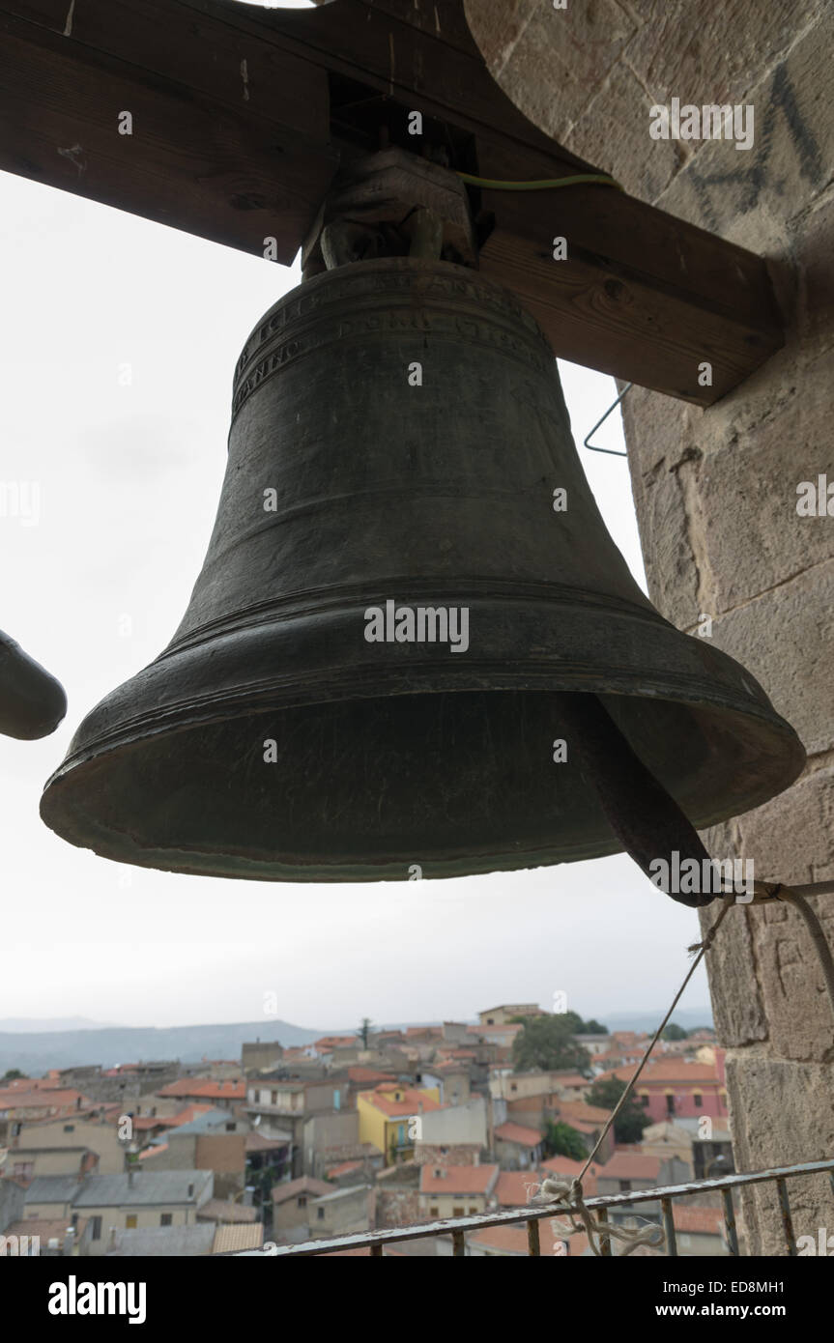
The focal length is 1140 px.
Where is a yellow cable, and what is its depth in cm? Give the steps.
Position in the image: (538, 185)
Opposite edges: (462, 180), (623, 186)
Apparent span = √((623 − 462)² + (186 − 180)²) = 161 px
Real span ≈ 21.6 cm
Distance from the camera = focal length × real span / apparent span = 1140 × 21.6 / 161 = 152.9 cm
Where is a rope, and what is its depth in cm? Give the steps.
Position in the image: (575, 1186)
Opposite edges: (589, 1242), (728, 896)
Apparent span = √((728 − 589)² + (1242 − 896)²) = 373 px
Real span ≈ 41.5 cm
Distance from the camera = focal length × real span / apparent span = 1140 × 41.5 / 373 = 126.8 cm
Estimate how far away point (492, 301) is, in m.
1.344
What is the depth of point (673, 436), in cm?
209.2
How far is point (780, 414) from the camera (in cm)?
184.4
